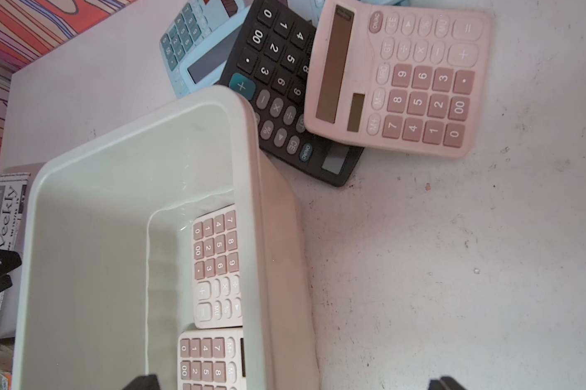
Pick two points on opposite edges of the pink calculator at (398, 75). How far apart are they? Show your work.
True size ≈ 14.9 cm
Edges: (310, 63), (482, 88)
Apparent size = √((482 − 310)² + (88 − 63)²) = 174 px
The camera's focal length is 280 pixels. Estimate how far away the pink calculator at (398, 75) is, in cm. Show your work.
Distance = focal length × true size / apparent size = 280 × 14.9 / 174 = 24.0 cm
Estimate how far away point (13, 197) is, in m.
0.45
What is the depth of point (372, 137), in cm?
24.8
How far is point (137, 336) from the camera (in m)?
0.28
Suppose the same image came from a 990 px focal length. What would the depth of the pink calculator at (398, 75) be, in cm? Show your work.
Distance = focal length × true size / apparent size = 990 × 14.9 / 174 = 84.8 cm
